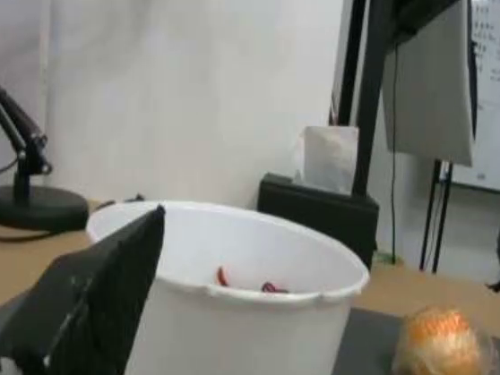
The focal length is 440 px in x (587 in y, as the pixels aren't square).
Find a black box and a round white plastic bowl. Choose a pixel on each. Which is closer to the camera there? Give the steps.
Black box: pixel (340, 217), depth: about 72.0 cm
Round white plastic bowl: pixel (229, 364), depth: about 28.8 cm
Comparison: 28.8 < 72.0
Closer to the camera: round white plastic bowl
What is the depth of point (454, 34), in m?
1.68
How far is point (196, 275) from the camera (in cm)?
46.5
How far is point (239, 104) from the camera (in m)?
0.82
